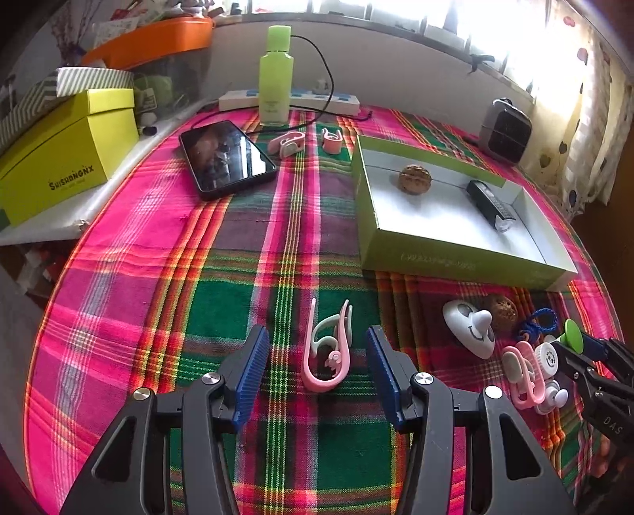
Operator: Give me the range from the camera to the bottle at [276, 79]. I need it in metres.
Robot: 0.246 metres
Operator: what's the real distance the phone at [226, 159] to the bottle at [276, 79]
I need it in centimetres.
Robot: 14.8 centimetres
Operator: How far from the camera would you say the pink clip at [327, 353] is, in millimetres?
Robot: 122 millimetres
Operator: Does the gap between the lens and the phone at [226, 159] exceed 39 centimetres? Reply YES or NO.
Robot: NO
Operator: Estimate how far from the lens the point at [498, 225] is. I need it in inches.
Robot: 7.7 inches
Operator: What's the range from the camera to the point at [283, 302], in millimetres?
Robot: 138 millimetres
